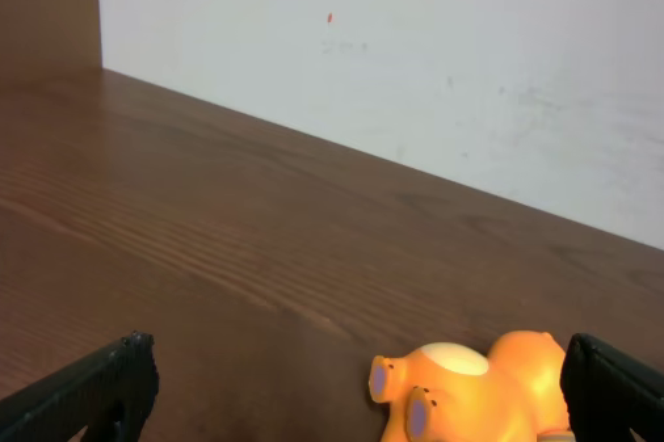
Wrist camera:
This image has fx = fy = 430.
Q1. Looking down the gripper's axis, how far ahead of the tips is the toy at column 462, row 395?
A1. Roughly 8.1 cm.

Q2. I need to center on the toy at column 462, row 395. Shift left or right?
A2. Right.

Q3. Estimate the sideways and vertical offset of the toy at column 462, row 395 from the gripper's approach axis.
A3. 5.6 cm to the right, 10.9 cm down.

